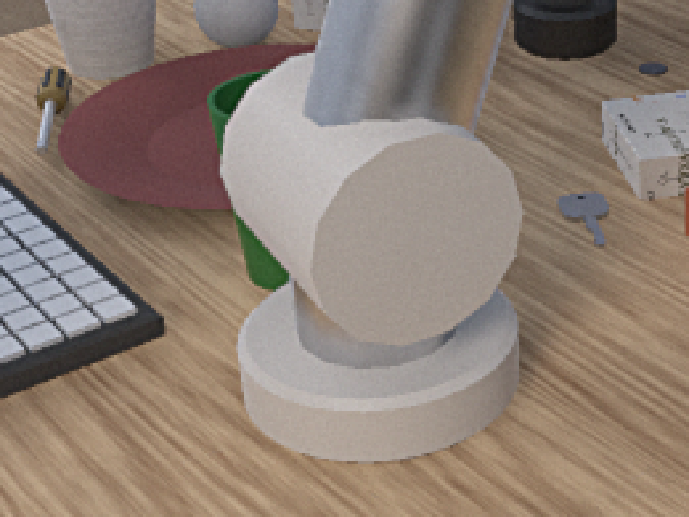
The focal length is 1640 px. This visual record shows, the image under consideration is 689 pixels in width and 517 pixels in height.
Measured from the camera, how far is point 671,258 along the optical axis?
873mm

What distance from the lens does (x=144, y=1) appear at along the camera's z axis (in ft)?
3.690

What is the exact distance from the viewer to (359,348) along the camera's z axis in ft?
2.431

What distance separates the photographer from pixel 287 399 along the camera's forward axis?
2.421ft

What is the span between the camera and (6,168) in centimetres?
103.4

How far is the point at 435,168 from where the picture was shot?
68.7 centimetres
